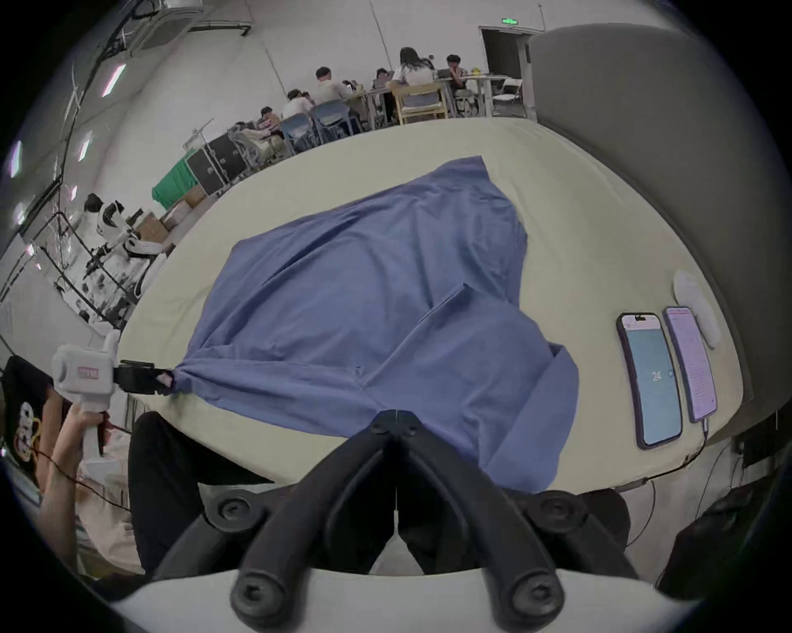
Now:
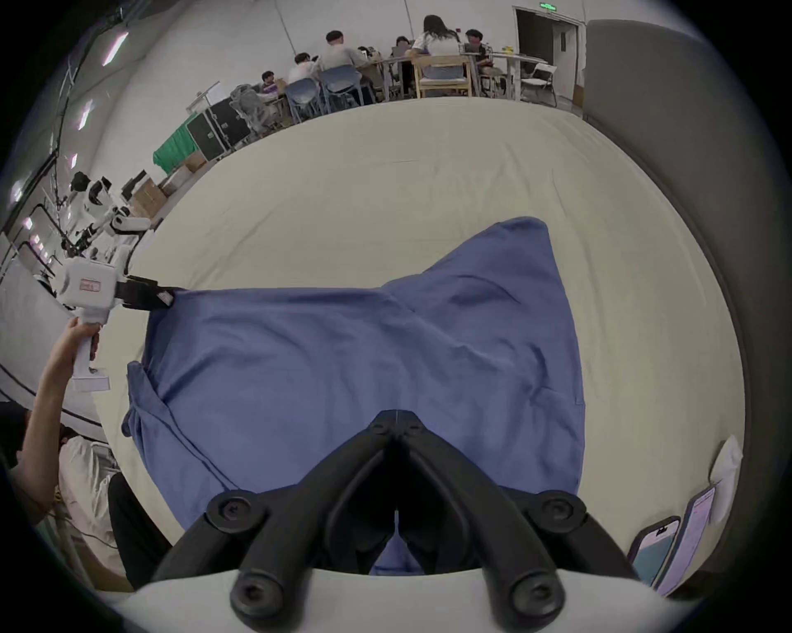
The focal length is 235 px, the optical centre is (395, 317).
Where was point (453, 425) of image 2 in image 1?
[444, 252]
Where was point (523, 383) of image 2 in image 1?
[479, 235]
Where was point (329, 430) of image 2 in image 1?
[375, 269]
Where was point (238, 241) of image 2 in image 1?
[287, 217]
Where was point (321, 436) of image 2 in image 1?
[370, 273]
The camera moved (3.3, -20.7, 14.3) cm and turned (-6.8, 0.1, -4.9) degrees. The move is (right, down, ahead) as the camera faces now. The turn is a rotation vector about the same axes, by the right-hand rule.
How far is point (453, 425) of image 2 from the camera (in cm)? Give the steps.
Same point in image 1: (444, 252)
Lens distortion: too large to triangulate
Depth ~ 16.5 cm
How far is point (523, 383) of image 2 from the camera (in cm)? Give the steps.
Same point in image 1: (479, 235)
Lens distortion: too large to triangulate
Depth ~ 17.2 cm
